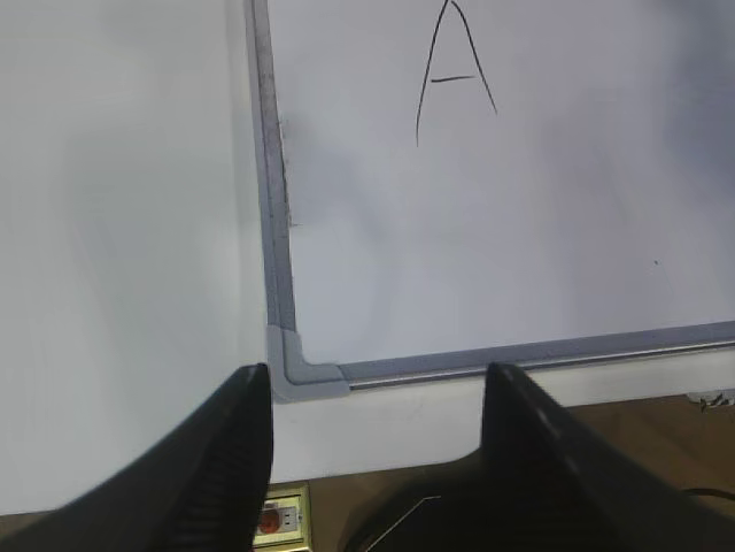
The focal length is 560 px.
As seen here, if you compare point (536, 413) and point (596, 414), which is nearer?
point (536, 413)

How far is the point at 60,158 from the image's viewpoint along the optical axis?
0.382 meters

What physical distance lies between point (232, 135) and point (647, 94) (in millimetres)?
306

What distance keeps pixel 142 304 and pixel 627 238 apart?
1.054ft

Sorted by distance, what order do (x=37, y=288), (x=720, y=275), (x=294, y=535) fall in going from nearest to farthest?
(x=37, y=288) → (x=720, y=275) → (x=294, y=535)

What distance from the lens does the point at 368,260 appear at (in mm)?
369

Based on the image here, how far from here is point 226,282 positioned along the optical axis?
14.28 inches

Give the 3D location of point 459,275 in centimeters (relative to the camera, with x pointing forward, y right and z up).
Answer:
(37.0, 6.1, -1.2)

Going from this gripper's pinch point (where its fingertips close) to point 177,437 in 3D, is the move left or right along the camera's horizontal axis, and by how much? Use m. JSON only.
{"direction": "left", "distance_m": 0.032}

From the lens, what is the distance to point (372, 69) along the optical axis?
41.4cm

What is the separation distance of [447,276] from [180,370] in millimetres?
177

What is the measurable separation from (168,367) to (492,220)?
0.228 metres

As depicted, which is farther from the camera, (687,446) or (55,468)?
(687,446)

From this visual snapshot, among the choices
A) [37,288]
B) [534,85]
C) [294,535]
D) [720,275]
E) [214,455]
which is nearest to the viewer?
[214,455]

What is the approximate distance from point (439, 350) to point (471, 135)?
15.6cm

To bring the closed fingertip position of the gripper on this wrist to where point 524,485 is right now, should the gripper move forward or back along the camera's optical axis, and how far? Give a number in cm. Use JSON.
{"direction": "back", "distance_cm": 2.4}

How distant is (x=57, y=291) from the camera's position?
0.354m

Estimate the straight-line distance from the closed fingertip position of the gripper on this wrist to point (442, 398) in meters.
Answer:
0.241

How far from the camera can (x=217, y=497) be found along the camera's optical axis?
0.081m

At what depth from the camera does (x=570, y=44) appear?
43.3 centimetres

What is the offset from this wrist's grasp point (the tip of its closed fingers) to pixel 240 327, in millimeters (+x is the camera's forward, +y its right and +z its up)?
(235, -82, -8)

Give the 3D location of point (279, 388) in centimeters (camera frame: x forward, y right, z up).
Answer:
(33.6, -5.2, -7.8)

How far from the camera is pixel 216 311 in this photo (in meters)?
0.357

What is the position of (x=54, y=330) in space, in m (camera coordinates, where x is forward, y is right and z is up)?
(0.347, -0.190, -0.045)

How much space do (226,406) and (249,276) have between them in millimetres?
275

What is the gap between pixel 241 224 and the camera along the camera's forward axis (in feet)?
1.232

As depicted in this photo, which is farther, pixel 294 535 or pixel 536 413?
pixel 294 535
